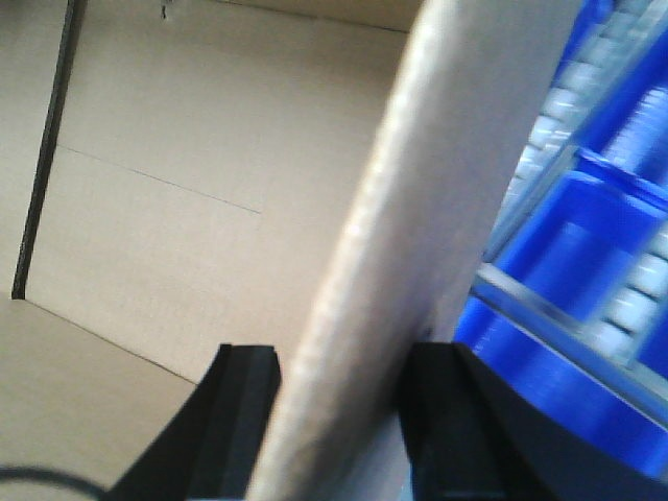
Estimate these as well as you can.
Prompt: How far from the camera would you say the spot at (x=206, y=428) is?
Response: about 0.082 m

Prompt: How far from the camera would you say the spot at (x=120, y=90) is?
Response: about 0.388 m

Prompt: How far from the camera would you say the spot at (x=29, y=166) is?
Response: about 0.412 m

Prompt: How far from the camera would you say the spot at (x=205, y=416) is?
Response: about 0.084 m

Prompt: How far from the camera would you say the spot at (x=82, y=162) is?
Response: about 0.399 m

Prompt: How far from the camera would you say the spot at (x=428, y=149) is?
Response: about 0.081 m

